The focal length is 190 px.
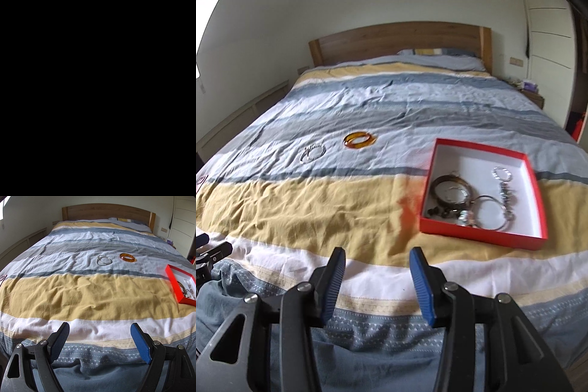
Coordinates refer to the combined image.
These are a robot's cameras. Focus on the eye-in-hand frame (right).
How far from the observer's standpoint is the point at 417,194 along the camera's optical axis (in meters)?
0.315

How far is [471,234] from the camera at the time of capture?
235 mm

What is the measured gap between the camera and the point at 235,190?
1.253 feet

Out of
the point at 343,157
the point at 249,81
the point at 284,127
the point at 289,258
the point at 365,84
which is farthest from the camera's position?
the point at 249,81

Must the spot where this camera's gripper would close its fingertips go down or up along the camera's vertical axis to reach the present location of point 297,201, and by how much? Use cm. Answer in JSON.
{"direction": "up", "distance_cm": 3.1}

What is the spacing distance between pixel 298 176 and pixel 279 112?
744mm

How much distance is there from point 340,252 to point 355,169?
29.1 cm

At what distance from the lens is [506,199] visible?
28.7 centimetres

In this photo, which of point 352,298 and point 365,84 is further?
point 365,84

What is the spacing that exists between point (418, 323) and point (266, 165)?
527 mm

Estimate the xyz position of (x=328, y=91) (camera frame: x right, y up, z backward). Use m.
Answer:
(-0.375, 0.643, -0.960)

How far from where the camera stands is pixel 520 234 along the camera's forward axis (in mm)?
244

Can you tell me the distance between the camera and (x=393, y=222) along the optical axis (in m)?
0.278

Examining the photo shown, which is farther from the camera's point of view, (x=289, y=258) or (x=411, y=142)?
(x=411, y=142)

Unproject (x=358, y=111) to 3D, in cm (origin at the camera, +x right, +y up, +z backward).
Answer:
(-11.6, 30.3, -61.0)

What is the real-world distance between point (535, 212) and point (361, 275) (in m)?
0.299

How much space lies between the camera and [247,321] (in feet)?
0.137

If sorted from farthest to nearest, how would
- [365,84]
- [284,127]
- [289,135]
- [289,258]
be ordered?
[365,84], [284,127], [289,135], [289,258]

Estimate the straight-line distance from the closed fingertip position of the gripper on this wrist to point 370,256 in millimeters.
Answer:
128

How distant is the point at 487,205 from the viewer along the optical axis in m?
0.288

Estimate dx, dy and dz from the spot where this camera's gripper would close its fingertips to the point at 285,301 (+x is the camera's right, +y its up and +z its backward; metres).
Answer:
(-0.035, -0.003, 0.069)

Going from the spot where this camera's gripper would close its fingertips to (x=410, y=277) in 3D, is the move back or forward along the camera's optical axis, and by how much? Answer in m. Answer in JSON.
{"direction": "forward", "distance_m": 0.081}

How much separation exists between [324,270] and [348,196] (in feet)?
0.797

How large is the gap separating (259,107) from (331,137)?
1658 mm

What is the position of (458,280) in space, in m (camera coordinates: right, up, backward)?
(0.083, -0.101, -0.200)

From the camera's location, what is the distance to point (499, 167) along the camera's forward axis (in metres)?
0.341

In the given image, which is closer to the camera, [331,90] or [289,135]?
[289,135]
